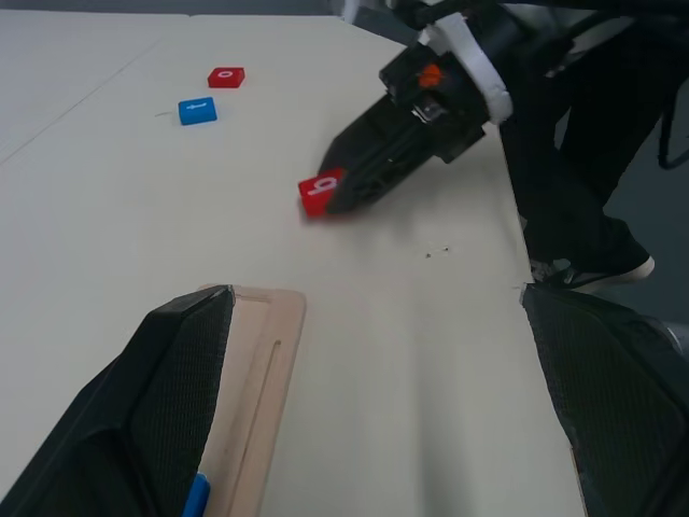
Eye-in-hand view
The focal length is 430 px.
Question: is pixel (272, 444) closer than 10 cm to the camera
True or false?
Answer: false

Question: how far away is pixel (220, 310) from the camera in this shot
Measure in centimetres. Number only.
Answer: 9.4

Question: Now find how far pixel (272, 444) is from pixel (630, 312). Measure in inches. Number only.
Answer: 6.0

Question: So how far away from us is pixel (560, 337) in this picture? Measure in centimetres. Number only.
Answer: 8.7

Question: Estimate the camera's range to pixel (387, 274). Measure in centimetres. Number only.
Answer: 25.6

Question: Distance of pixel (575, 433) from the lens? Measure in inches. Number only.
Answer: 3.2

